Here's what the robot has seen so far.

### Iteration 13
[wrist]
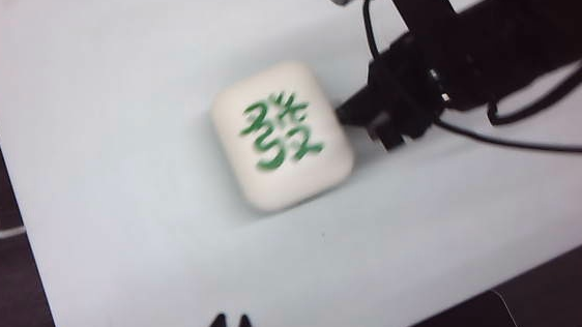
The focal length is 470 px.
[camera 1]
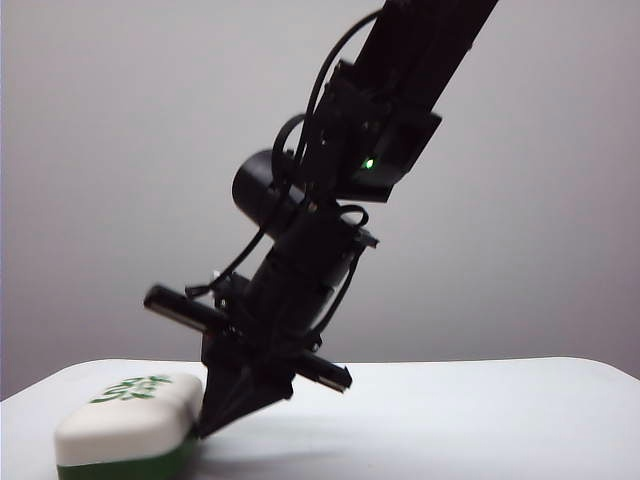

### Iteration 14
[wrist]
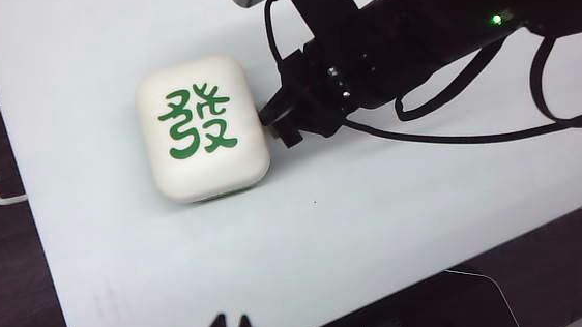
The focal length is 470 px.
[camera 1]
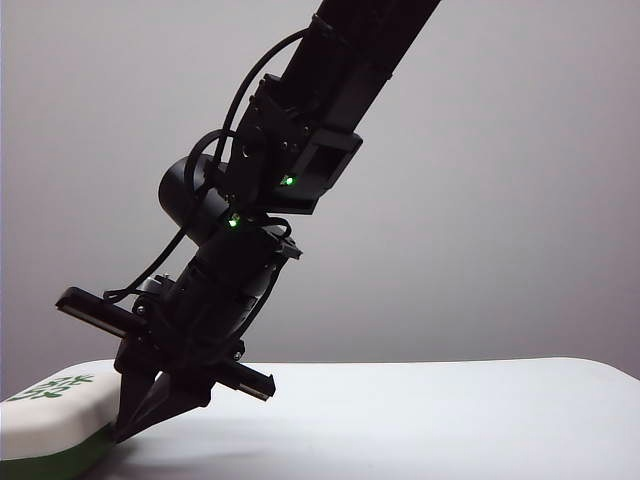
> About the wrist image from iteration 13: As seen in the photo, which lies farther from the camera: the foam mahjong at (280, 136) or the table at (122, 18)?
The table.
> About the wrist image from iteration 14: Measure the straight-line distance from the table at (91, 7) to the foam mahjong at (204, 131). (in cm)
18.1 centimeters.
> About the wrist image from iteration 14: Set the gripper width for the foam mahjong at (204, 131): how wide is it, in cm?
8.4 centimeters.
